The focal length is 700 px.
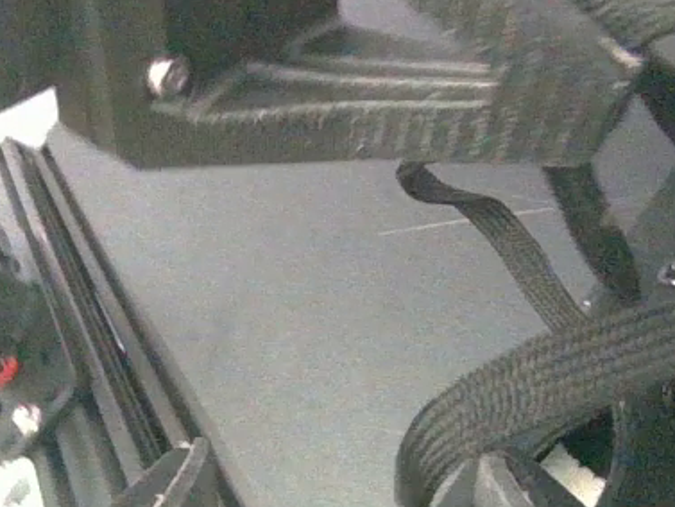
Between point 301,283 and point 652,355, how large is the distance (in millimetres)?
237

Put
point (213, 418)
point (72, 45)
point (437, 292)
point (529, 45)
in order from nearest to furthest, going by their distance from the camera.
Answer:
point (529, 45), point (72, 45), point (437, 292), point (213, 418)

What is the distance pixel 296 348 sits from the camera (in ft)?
0.99

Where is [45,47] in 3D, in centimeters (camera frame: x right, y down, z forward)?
(-4.5, -3.1, 10.5)

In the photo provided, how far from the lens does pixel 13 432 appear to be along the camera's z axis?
0.37m

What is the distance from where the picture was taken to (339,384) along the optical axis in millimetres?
277

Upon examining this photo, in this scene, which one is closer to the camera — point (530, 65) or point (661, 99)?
point (530, 65)

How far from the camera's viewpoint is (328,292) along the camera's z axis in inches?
12.08

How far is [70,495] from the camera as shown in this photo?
0.34 metres

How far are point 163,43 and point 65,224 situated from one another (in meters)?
0.44

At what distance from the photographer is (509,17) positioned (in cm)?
8.0

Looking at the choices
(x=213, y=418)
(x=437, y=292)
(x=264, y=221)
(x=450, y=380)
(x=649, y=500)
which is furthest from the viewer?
(x=264, y=221)

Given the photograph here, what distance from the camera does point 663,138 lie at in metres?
0.25

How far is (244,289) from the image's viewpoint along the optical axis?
1.120 feet

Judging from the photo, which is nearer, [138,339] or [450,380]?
[450,380]

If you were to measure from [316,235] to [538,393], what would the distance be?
23.9 cm

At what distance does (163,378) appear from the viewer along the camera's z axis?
344 mm

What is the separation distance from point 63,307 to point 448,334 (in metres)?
0.26

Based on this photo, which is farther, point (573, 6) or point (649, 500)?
point (649, 500)

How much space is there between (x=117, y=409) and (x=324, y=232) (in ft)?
0.45

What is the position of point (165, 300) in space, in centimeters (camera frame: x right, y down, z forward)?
(-9.3, 2.5, 37.7)

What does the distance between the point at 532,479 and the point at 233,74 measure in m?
0.07

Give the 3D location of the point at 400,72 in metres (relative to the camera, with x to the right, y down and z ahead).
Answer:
(0.009, -0.026, 0.102)
